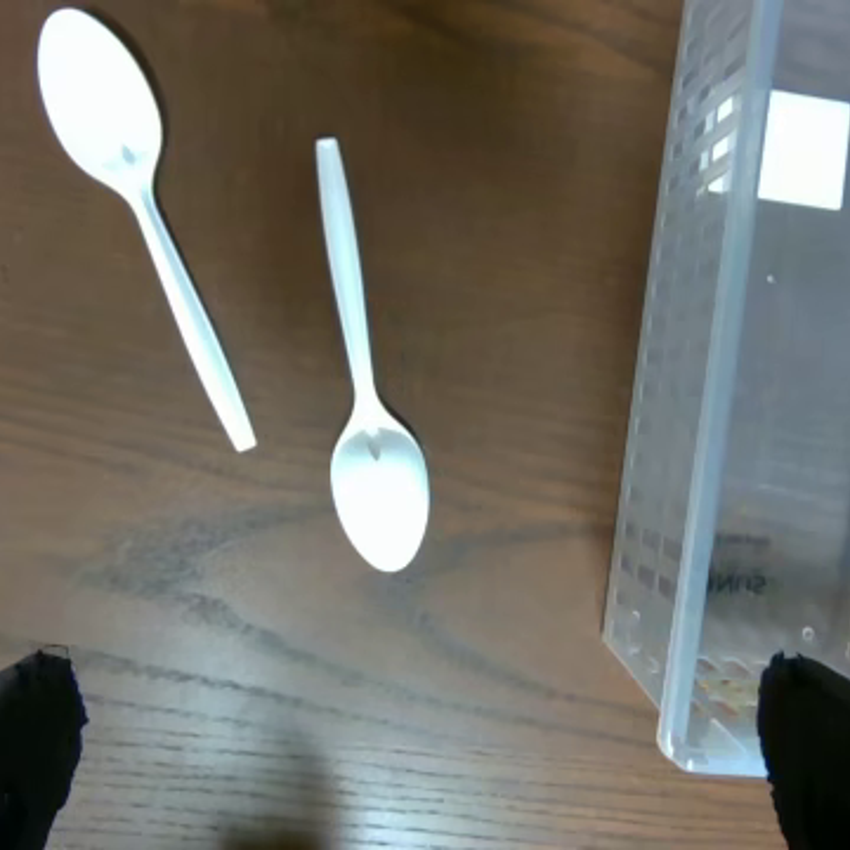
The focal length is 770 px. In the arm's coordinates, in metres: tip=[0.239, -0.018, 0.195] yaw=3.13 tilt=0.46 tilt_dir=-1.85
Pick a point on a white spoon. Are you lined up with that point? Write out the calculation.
White spoon: at (383, 494)
Going straight down, the gripper lands at: (339, 506)
Gap right in the picture ≈ 0.017 m
Gap up in the picture ≈ 0.005 m
Picture right, in the arm's axes = (cos(yaw), sin(yaw)) = (cos(3.13), sin(3.13)) = (-1.000, 0.012)
Picture up, in the arm's axes = (-sin(yaw), cos(yaw)) = (-0.012, -1.000)
Move = gap right × picture right + gap up × picture up = 0.017 × (-1.000, 0.012) + 0.005 × (-0.012, -1.000) = (-0.017, -0.005) m
Goal = tip + move = (0.239, -0.018) + (-0.017, -0.005) = (0.222, -0.023) m
Distance to move = √((-0.017)² + (-0.005)²) = 0.018 m
Lined up (within 0.02 m)? 0.018 < 0.02, so yes
